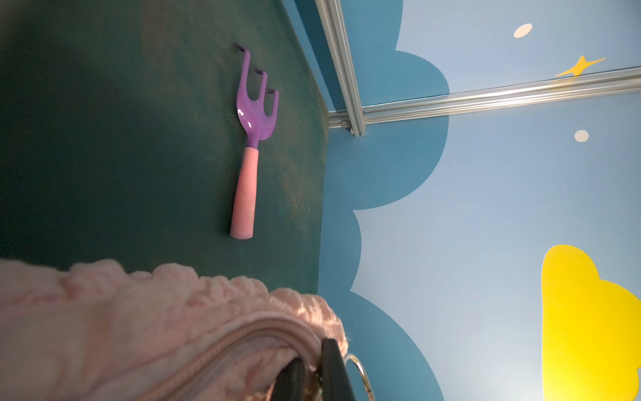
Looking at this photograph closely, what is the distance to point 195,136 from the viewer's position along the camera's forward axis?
0.685ft

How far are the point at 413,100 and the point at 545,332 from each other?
0.558 meters

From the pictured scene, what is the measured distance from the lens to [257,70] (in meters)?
0.289

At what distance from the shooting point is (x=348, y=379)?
2.75 inches

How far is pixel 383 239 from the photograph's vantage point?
588 millimetres

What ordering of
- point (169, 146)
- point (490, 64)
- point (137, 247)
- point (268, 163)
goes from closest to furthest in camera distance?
1. point (137, 247)
2. point (169, 146)
3. point (268, 163)
4. point (490, 64)

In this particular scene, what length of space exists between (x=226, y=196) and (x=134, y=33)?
0.454 feet

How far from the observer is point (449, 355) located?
1.666ft

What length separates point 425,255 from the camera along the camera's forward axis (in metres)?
0.552

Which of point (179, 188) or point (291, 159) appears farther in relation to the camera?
point (291, 159)

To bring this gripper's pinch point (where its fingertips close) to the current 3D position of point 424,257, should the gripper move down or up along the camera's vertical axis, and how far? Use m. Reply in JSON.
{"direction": "down", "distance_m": 0.040}

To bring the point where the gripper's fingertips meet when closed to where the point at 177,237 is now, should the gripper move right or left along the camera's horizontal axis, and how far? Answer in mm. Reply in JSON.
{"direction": "left", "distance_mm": 121}

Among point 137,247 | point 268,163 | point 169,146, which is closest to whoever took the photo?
point 137,247

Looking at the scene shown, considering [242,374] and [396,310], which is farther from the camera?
[396,310]

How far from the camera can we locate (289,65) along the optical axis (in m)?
0.377

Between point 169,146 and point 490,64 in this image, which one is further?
point 490,64

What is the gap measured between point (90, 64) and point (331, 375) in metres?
0.207

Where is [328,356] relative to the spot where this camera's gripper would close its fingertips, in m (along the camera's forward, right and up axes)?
(-0.016, 0.004, 0.005)

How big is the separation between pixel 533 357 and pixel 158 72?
2.426 feet

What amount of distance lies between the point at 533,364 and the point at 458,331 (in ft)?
0.459

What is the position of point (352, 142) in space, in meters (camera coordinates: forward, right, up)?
(0.649, 0.105, 0.204)

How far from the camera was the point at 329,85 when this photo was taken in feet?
1.723

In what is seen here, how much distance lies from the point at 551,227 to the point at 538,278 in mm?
107

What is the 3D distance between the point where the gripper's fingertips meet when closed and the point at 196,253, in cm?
16.7

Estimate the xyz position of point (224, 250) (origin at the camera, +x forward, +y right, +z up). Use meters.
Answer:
(0.251, -0.102, -0.034)

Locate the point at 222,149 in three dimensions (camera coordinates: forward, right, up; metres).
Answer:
(0.241, -0.101, 0.069)

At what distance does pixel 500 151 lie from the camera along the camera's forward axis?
53.1 centimetres
